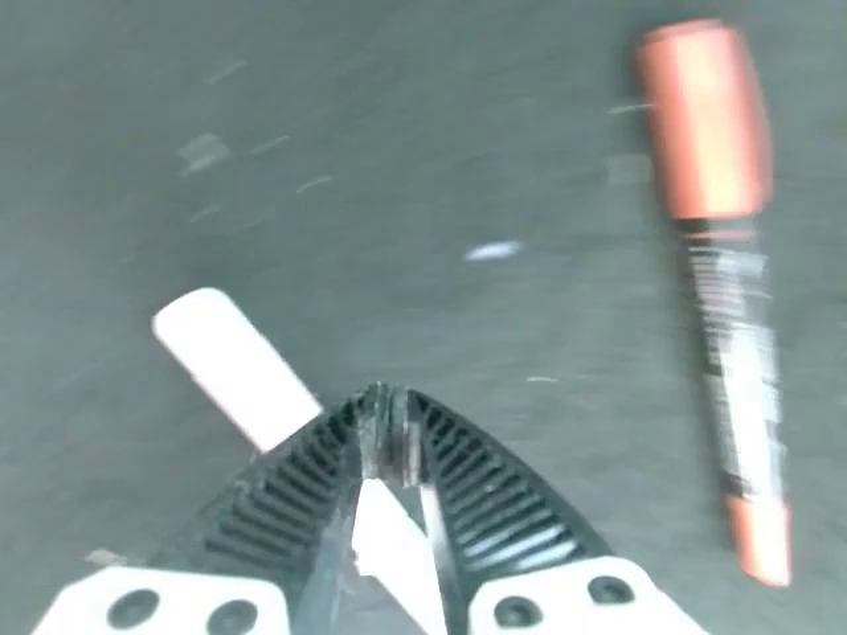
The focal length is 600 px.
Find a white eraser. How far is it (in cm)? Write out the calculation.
Pixel: (230, 360)
Opposite edges: (205, 391), (265, 339)
Apparent size = sqrt((265 - 205)^2 + (391 - 339)^2) = 79 px
Physical size: about 2.0 cm
Depth = focal length * physical size / apparent size = 600 * 2.0 / 79 = 15.2 cm
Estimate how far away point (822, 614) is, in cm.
18.8
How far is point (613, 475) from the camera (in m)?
0.165
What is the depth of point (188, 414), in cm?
14.6
